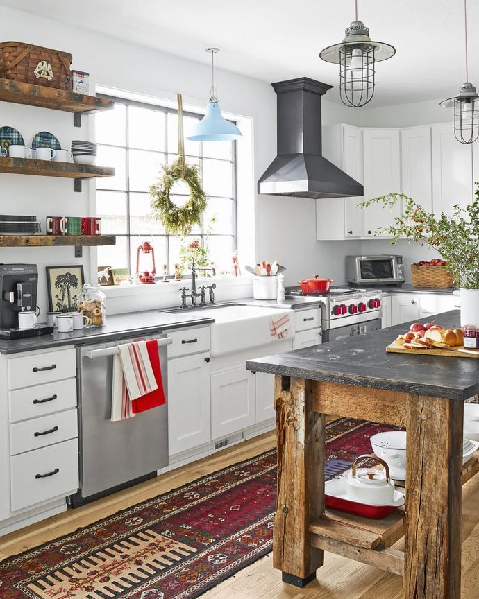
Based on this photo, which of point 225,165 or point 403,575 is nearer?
point 403,575

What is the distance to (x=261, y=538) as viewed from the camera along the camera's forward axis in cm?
295

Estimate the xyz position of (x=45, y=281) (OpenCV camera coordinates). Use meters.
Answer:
(-1.15, -0.11, 3.82)

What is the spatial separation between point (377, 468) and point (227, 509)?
0.90 meters

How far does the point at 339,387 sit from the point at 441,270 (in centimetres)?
395

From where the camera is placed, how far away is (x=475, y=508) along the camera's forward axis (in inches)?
128

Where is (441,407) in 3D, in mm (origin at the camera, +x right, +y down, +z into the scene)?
(663, 356, 2088)

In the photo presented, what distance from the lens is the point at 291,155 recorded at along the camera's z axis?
552 cm

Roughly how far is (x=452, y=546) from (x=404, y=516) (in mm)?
213

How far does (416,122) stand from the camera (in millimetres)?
6456

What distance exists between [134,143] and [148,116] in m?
0.25

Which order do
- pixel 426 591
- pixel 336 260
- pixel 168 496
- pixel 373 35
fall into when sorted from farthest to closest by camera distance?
1. pixel 336 260
2. pixel 373 35
3. pixel 168 496
4. pixel 426 591

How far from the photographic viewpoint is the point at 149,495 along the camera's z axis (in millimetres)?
3468

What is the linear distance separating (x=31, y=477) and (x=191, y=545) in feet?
2.74

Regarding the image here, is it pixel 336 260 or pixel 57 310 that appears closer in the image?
pixel 57 310

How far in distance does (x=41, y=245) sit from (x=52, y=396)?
899mm

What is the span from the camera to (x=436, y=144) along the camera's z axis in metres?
5.99

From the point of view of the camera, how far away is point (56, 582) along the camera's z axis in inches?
102

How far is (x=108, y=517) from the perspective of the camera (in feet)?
10.4

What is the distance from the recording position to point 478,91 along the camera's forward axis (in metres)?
6.08

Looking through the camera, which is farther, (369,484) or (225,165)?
(225,165)

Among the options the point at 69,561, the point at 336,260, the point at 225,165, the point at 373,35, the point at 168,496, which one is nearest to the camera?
the point at 69,561

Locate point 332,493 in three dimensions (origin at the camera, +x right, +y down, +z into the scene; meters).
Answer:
(0.38, 0.79, 2.58)
